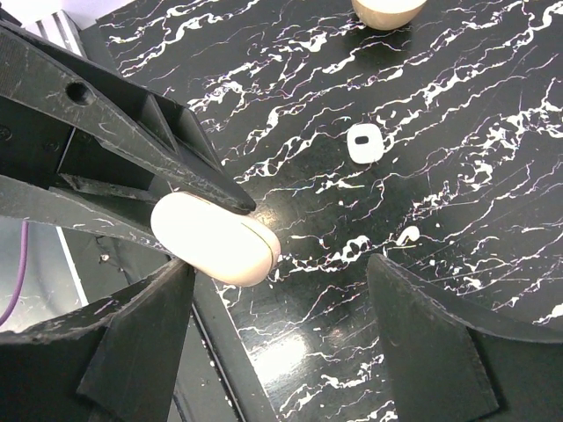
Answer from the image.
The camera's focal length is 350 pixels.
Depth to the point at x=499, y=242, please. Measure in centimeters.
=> The point at x=499, y=242 sits about 42.7 centimeters away.
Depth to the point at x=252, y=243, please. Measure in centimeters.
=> The point at x=252, y=243 sits about 13.3 centimeters away.
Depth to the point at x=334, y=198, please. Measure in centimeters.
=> The point at x=334, y=198 sits about 46.1 centimeters away.
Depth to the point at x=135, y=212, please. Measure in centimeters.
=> The point at x=135, y=212 sits about 15.9 centimeters away.
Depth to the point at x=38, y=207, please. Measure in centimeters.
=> The point at x=38, y=207 sits about 14.1 centimeters away.
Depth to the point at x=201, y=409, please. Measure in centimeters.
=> The point at x=201, y=409 sits about 41.0 centimeters away.
